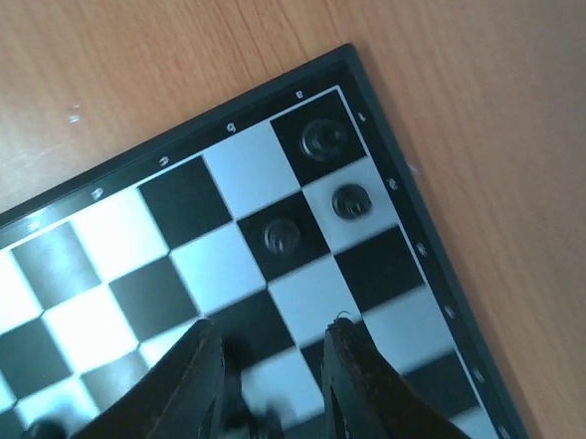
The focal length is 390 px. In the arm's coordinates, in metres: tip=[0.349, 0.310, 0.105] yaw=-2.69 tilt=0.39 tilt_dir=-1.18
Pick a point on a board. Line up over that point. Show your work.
Board: pixel (271, 217)
Spot straight below the gripper: (269, 266)
Error right in the image ≈ 0.001 m
Error up in the image ≈ 0.022 m
Image right, in the arm's axes = (cos(yaw), sin(yaw)) = (cos(-2.69), sin(-2.69)) = (-0.900, -0.436)
Image up, in the arm's axes = (-sin(yaw), cos(yaw)) = (0.436, -0.900)
Move = error right × image right + error up × image up = 0.001 × (-0.900, -0.436) + 0.022 × (0.436, -0.900) = (0.009, -0.020) m
Target = tip + move = (0.349, 0.310) + (0.009, -0.020) = (0.358, 0.290) m
Length of the move = √(0.009² + (-0.020)²) = 0.022 m
Already lined up (within 0.02 m)? 0.022 ≥ 0.02, so no
